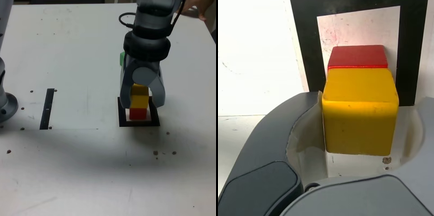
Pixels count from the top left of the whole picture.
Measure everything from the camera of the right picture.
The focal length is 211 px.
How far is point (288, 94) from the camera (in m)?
0.208
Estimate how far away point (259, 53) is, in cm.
18.6
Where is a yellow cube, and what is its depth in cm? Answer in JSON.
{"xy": [360, 114], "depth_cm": 10.8}
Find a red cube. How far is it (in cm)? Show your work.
Position in the image: (358, 56)
Edges: (329, 58), (385, 55)
Apparent size = √((385 - 329)² + (58 - 55)²) = 56 px
Physical size ≈ 3.9 cm
Distance from the camera = focal length × physical size / apparent size = 211 × 3.9 / 56 = 14.7 cm
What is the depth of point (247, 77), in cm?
20.4
